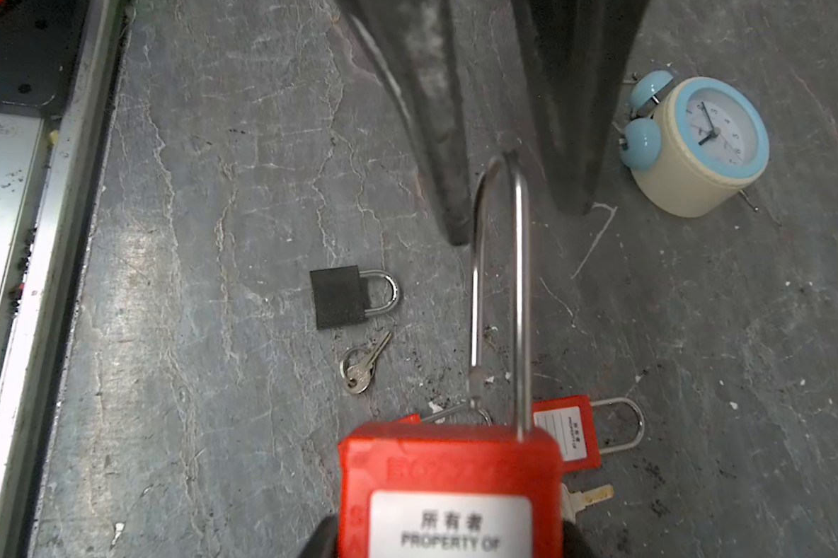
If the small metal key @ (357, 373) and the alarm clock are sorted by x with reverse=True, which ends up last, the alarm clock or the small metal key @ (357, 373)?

the small metal key

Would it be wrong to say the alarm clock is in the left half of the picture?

yes

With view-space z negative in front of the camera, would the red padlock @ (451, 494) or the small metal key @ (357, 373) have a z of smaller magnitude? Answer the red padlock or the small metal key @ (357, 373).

the red padlock

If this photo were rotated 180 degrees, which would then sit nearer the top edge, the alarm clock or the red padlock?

the red padlock

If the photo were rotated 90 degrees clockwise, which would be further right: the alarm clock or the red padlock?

the alarm clock

